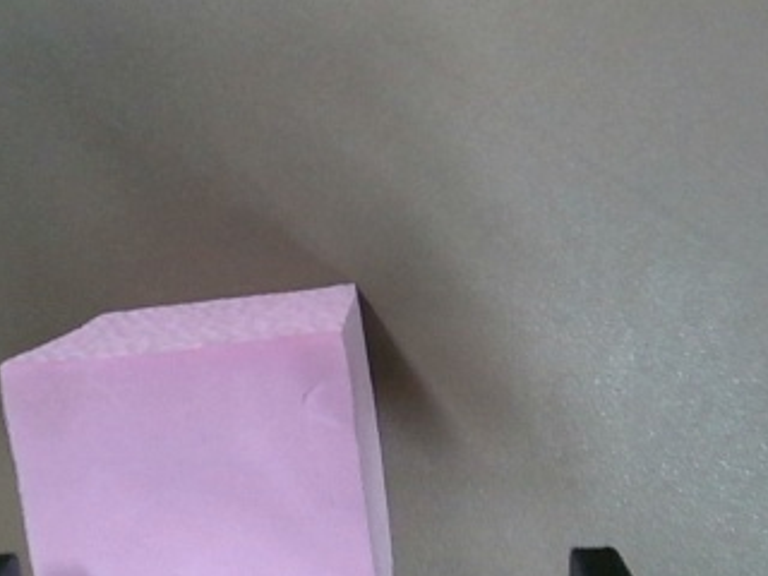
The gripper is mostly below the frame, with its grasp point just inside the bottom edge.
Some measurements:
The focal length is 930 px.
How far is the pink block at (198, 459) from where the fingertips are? ~3 cm
